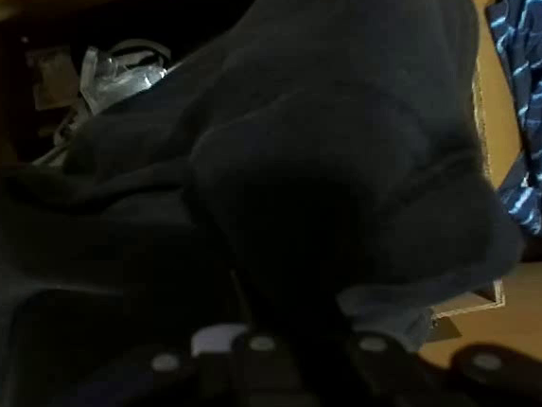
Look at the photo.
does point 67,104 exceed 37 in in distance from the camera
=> no
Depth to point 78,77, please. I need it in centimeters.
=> about 72.9 cm
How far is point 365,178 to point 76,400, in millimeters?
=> about 88 mm
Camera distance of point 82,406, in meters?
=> about 0.103 m
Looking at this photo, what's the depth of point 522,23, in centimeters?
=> about 89.3 cm
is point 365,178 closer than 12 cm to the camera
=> no
